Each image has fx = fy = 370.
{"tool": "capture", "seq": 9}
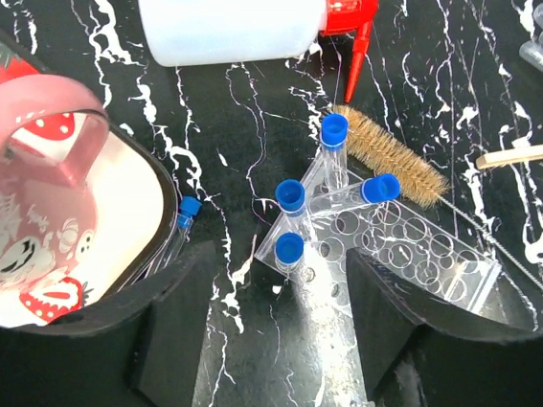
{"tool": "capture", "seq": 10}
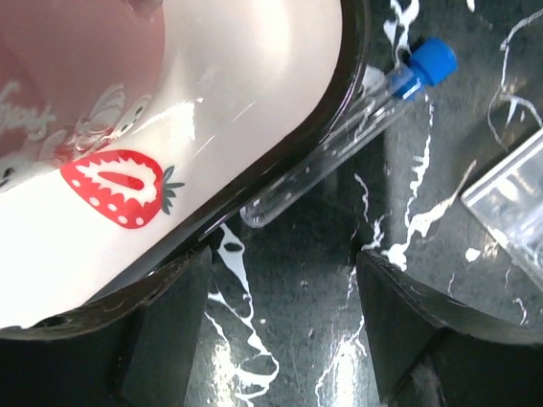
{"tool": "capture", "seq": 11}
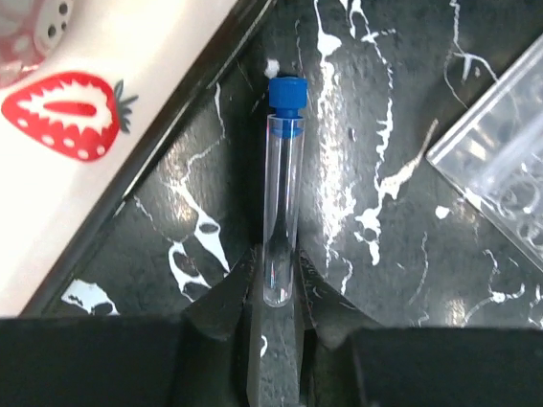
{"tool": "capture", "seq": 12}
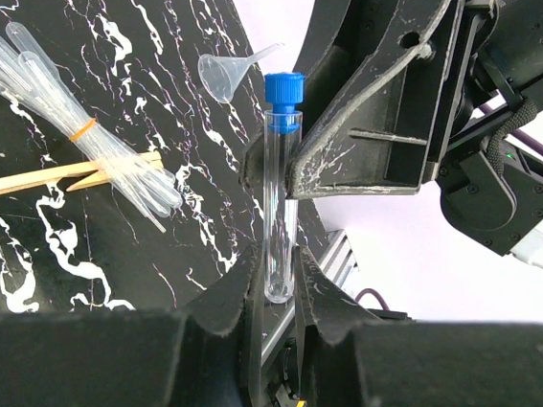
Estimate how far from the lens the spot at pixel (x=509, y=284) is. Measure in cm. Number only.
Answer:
61.0
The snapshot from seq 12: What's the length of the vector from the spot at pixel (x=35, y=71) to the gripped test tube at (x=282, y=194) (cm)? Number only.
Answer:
20.6
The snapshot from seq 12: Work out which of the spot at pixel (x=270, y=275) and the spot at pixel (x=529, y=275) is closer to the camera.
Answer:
spot at pixel (x=270, y=275)
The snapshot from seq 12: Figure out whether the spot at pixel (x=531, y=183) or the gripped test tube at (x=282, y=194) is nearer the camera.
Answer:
gripped test tube at (x=282, y=194)
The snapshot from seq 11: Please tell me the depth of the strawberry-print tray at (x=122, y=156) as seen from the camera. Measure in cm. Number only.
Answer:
12.9
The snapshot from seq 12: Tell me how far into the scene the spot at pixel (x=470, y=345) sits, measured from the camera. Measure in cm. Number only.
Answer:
3.2
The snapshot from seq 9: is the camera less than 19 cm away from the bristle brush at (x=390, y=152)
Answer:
No.
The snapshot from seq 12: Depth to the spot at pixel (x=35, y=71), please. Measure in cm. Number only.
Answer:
24.2
